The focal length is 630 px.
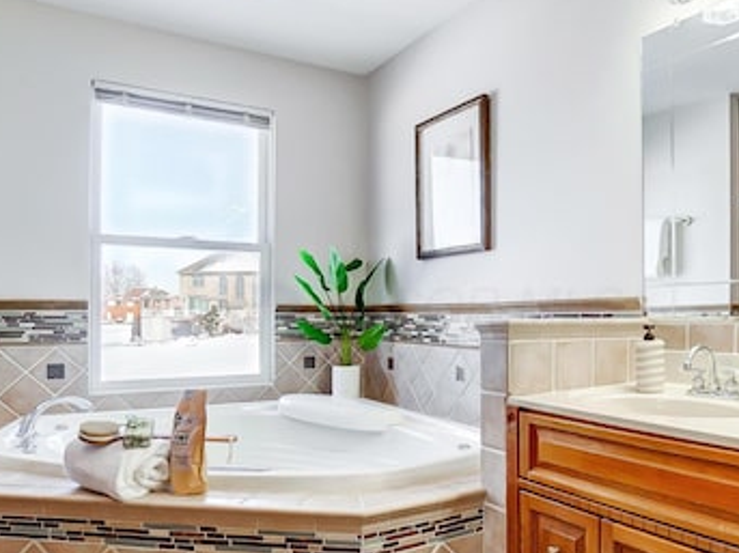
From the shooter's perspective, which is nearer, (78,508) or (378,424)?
(78,508)

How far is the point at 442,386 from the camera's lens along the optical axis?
2.96 meters

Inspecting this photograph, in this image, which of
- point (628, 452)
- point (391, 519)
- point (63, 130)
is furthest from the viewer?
point (63, 130)

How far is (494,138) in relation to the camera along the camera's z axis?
273 cm

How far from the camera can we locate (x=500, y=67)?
8.84 feet

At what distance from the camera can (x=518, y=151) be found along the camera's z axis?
8.43 feet

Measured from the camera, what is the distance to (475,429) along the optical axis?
2.65 m

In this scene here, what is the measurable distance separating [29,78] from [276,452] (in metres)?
2.03

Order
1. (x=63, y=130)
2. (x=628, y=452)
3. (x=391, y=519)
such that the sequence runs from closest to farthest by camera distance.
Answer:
(x=628, y=452)
(x=391, y=519)
(x=63, y=130)

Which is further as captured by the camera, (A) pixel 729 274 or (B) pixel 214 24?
(B) pixel 214 24

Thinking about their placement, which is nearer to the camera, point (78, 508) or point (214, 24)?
point (78, 508)

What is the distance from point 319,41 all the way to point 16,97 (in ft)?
4.56

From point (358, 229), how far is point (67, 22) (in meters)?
1.67

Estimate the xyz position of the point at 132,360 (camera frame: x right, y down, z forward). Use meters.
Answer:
(-1.12, 0.42, 3.33)

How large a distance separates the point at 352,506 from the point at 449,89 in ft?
6.76

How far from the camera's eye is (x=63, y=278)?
3.22 m

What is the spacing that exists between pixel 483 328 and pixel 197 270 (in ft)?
6.81

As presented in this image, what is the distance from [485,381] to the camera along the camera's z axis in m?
1.81

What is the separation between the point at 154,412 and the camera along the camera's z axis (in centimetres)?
317

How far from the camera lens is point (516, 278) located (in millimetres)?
2579

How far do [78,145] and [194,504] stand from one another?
208cm

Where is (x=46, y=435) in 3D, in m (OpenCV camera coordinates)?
(-1.25, 0.64, 2.76)

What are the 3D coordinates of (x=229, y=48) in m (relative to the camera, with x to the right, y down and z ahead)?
(-0.69, -1.19, 3.55)
